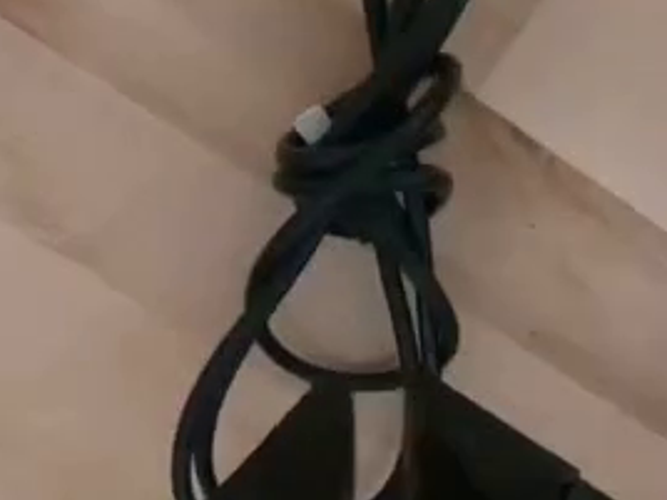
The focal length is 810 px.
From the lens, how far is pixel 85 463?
23.7 centimetres

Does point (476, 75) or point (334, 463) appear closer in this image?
point (334, 463)

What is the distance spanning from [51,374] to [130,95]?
84mm

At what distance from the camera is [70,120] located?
20.4 centimetres

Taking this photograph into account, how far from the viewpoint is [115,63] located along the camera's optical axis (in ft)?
0.653

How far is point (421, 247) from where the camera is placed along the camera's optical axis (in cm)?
18.9

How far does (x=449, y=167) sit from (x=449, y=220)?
1.4 cm

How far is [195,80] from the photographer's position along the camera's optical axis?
0.200 metres

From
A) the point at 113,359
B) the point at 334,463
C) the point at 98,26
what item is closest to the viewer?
the point at 334,463

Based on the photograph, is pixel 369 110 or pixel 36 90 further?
pixel 36 90

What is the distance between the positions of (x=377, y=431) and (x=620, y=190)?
9.3cm

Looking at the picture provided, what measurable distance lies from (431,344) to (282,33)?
3.37 inches

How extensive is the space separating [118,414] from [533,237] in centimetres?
12.7

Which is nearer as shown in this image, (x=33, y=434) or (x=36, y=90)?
(x=36, y=90)

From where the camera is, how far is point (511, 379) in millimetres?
222

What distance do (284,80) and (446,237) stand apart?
0.189ft

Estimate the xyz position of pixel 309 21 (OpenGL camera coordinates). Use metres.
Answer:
(-0.006, 0.055, -0.194)

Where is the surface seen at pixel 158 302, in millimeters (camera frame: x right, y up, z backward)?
(-48, -14, -219)

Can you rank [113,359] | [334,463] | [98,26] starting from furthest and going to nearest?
[113,359]
[98,26]
[334,463]

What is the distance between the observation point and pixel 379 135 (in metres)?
0.172

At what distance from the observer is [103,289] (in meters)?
0.219

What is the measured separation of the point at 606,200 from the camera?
0.674 ft

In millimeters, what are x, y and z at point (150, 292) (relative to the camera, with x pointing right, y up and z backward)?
(-50, -12, -218)
